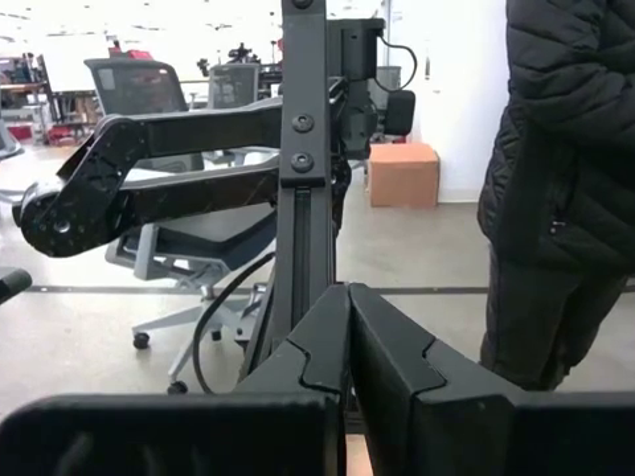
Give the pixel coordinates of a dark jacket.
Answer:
(614, 147)

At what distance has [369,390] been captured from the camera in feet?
0.275

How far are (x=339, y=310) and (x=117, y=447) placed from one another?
5.7 centimetres

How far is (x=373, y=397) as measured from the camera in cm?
8.1

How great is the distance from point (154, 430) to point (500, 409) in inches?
1.17

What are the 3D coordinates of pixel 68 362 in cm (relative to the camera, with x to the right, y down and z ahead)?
(-90.1, 45.2, 152.8)

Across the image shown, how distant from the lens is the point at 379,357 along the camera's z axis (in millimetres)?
76

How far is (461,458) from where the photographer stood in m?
0.045

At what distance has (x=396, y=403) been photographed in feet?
0.220

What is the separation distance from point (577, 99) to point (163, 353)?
4.808 feet

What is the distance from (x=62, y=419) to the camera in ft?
0.111

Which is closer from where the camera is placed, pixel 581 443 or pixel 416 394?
pixel 581 443

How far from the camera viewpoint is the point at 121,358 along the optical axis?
1.536 meters

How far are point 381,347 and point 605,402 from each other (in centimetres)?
4.1

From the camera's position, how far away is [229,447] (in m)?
0.034

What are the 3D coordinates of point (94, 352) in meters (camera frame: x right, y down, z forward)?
(-0.829, 0.426, 1.577)
